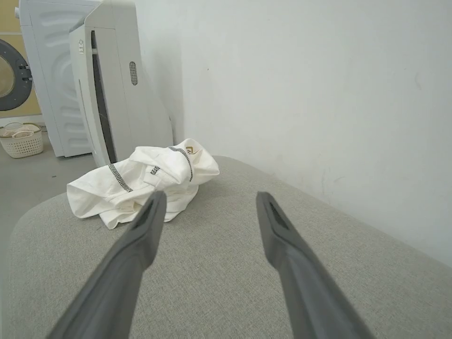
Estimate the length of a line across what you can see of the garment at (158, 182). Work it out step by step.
True size ≈ 26.2 cm
Edges: (67, 198), (219, 173)
Size in pixels = sqrt((219 - 67)^2 + (198 - 173)^2) = 154 px
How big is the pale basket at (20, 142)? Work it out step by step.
True size ≈ 24.7 cm
Edges: (16, 123), (23, 157)
Size in pixels = sqrt((23 - 16)^2 + (157 - 123)^2) = 35 px
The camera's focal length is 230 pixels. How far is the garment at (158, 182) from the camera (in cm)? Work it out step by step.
Distance from the camera = focal length * true size / size in pixels = 230 * 26.2 / 154 = 39.1 cm
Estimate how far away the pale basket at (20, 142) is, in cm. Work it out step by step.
Distance from the camera = focal length * true size / size in pixels = 230 * 24.7 / 35 = 162.3 cm
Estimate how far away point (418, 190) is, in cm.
44.2
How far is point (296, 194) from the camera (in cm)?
48.1
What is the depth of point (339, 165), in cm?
56.5
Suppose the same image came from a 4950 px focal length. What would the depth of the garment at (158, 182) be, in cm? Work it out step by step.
Distance from the camera = focal length * true size / size in pixels = 4950 * 26.2 / 154 = 842.1 cm
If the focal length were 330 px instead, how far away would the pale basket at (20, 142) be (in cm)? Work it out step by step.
Distance from the camera = focal length * true size / size in pixels = 330 * 24.7 / 35 = 232.9 cm
